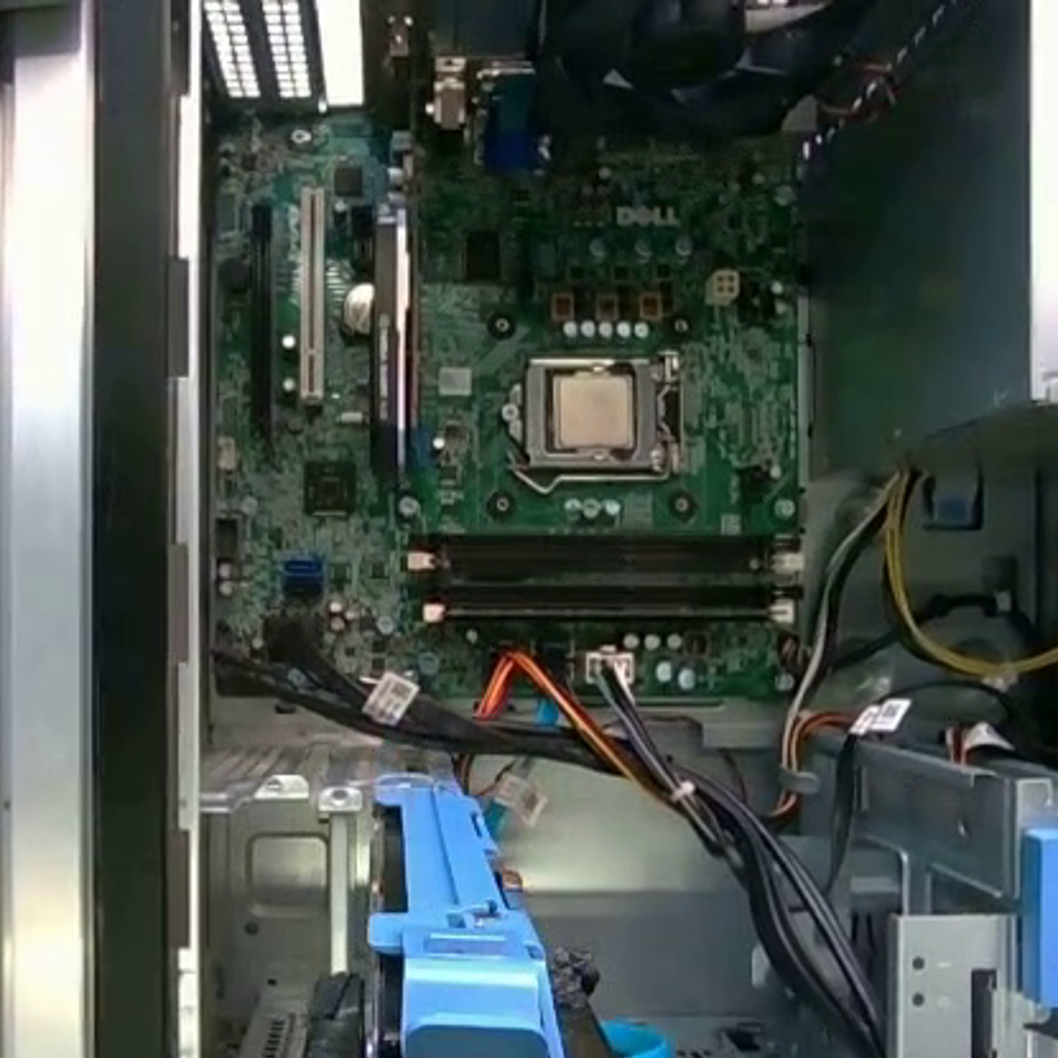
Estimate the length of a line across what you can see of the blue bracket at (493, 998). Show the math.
Real size ≈ 1.9 cm
Endpoints: (401, 1008), (551, 992)
Size in the image = √((551 − 401)² + (1008 − 992)²) = 151 px
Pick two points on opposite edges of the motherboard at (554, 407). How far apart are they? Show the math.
Real size ≈ 24.5 cm
Endpoints: (215, 407), (801, 407)
Size in the image = 801 − 215 = 586 px
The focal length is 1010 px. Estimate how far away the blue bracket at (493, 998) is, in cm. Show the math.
Depth = focal length × real size ÷ size in the image = 1010 × 1.9 ÷ 151 = 12.7 cm
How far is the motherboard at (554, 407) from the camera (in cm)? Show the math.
Depth = focal length × real size ÷ size in the image = 1010 × 24.5 ÷ 586 = 42.2 cm
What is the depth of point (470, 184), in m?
0.419
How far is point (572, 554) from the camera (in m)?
0.413
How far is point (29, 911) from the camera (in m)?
0.434
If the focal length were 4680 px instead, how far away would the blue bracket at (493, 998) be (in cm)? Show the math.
Depth = focal length × real size ÷ size in the image = 4680 × 1.9 ÷ 151 = 58.9 cm
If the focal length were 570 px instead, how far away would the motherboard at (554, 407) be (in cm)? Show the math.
Depth = focal length × real size ÷ size in the image = 570 × 24.5 ÷ 586 = 23.8 cm
